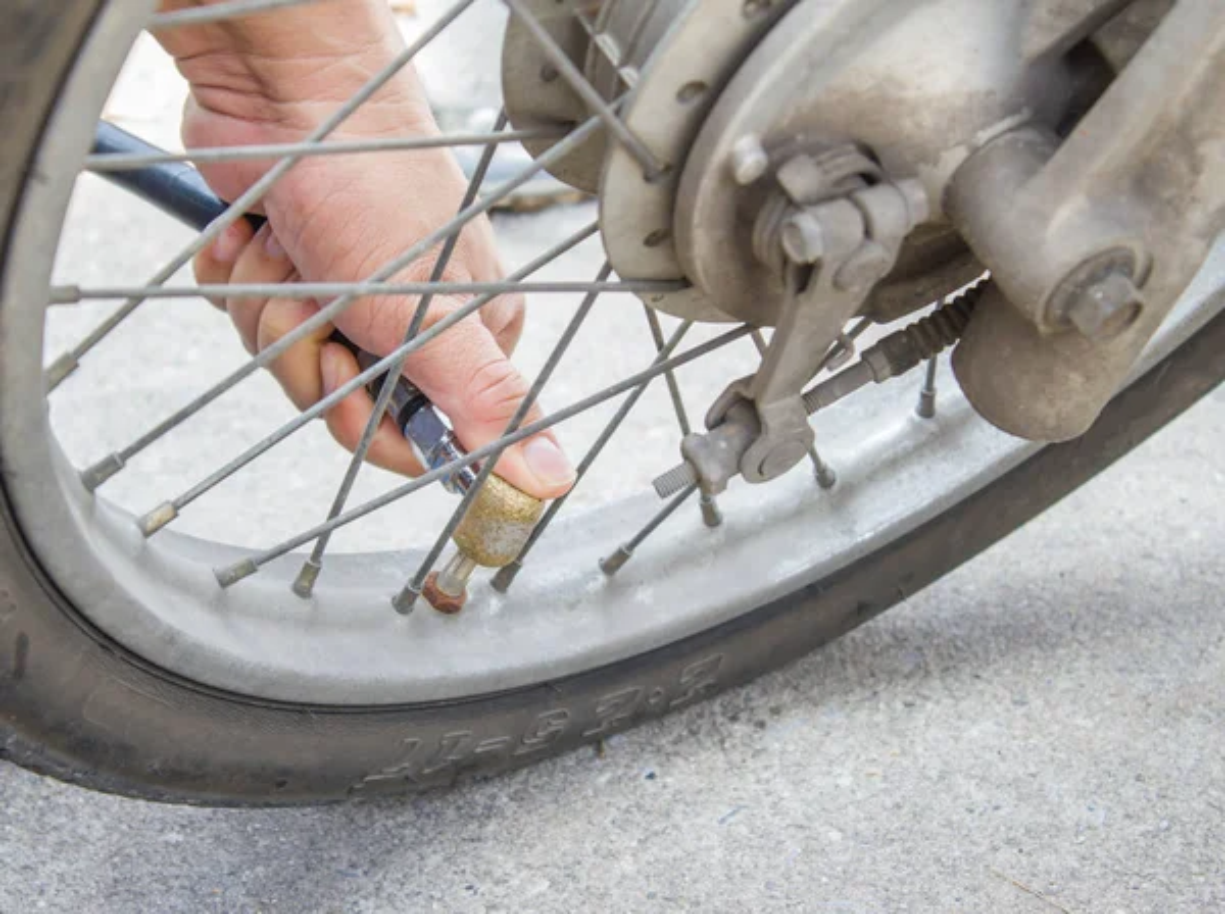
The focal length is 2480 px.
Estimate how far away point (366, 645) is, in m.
0.727
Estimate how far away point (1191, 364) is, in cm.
80.7
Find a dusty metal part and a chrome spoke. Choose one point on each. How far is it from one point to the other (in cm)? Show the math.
Dusty metal part: pixel (821, 290), depth ≈ 61.3 cm
Chrome spoke: pixel (360, 286), depth ≈ 62.4 cm
Gap in the image plane ≈ 11.5 cm
Depth gap = 62.4 - 61.3 = 1.1 cm
Total distance = √(gap in the image plane² + depth gap²) = √(11.5² + 1.1²) = 11.6 cm
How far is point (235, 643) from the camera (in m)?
0.681
